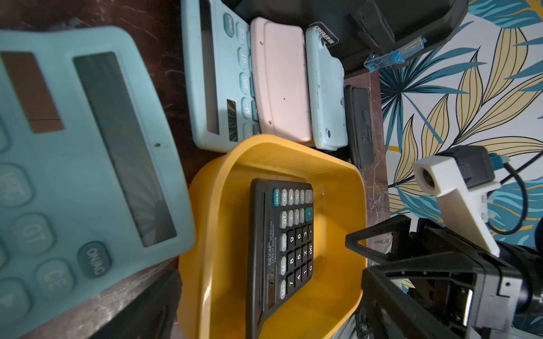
Between the spot at pixel (486, 21) and the spot at pixel (456, 300), the lens is nearest to the spot at pixel (456, 300).
Between the spot at pixel (316, 152) and the spot at pixel (69, 38), the nearer to the camera turns out to be the spot at pixel (69, 38).
Of the spot at pixel (237, 290) and the spot at pixel (380, 148), the one nearer the lens is the spot at pixel (237, 290).
From the lens, the spot at pixel (448, 280) is about 151 mm away.
